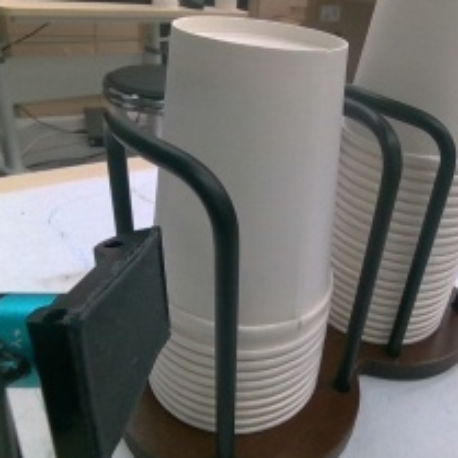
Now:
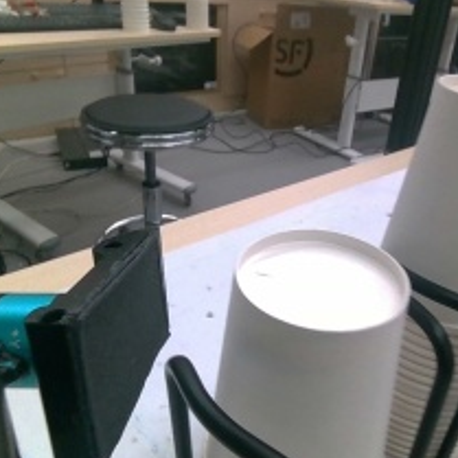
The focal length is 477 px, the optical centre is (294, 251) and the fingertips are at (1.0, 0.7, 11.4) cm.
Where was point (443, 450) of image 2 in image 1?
[401, 313]
